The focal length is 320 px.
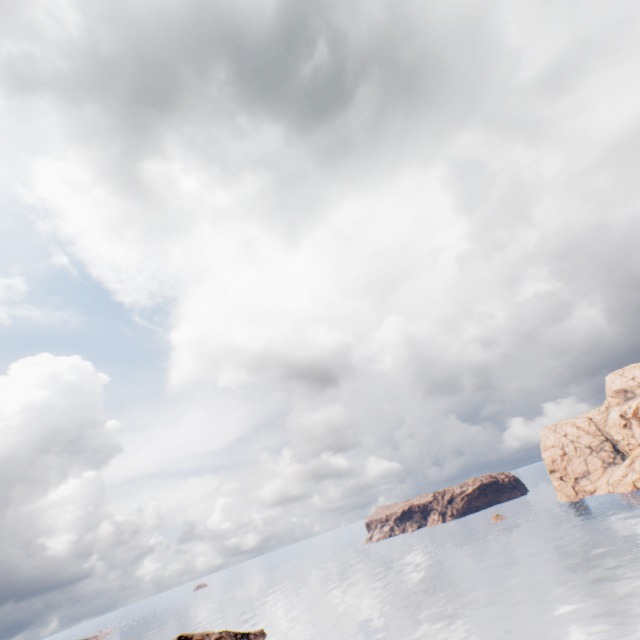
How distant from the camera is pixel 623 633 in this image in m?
42.0

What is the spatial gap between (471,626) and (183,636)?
65819 millimetres

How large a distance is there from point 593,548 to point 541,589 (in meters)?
22.2

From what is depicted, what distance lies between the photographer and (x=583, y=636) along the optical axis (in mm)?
44125

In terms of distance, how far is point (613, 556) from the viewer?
65250mm

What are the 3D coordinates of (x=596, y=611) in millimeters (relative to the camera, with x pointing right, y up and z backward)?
(42150, -44437, -48781)

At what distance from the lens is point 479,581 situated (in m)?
76.2

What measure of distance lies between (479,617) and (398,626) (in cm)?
1776

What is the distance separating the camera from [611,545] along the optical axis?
233 feet

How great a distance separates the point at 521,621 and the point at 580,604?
9.78 m

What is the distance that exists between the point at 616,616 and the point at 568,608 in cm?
796

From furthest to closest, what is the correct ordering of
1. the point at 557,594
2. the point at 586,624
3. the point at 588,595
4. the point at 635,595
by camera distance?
the point at 557,594, the point at 588,595, the point at 635,595, the point at 586,624

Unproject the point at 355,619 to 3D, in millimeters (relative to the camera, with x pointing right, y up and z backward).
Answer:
(8750, -73822, -78875)

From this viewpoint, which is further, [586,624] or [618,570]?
[618,570]

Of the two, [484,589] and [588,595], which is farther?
[484,589]

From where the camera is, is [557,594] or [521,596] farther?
[521,596]

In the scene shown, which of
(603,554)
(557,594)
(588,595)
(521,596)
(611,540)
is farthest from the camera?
(611,540)

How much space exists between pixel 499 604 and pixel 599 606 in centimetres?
1782

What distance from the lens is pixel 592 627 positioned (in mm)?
45344

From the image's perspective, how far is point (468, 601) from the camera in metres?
67.4

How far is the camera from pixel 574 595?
2184 inches

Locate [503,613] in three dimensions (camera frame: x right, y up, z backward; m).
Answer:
(33.03, -52.82, -57.59)

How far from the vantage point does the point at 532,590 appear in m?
62.6
